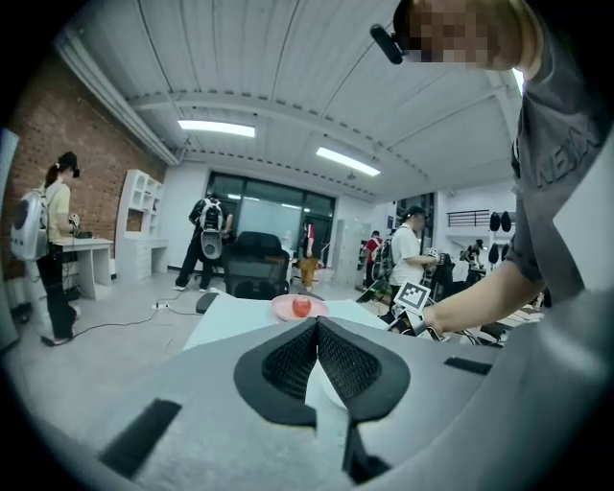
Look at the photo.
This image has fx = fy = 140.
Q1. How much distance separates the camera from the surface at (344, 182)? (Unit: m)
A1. Depth: 3.93 m.

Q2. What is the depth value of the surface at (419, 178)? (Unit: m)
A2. It's about 2.53 m away.

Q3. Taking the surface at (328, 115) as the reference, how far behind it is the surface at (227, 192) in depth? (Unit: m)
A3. Approximately 1.68 m.

